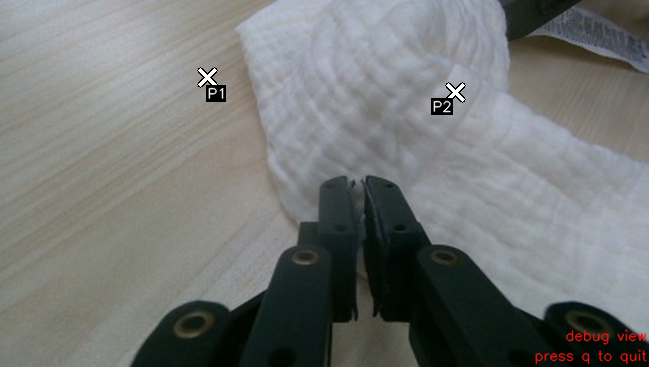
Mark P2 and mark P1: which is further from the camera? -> Farther: mark P1
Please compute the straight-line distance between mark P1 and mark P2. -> Roughly 4.2 in in a straight line.
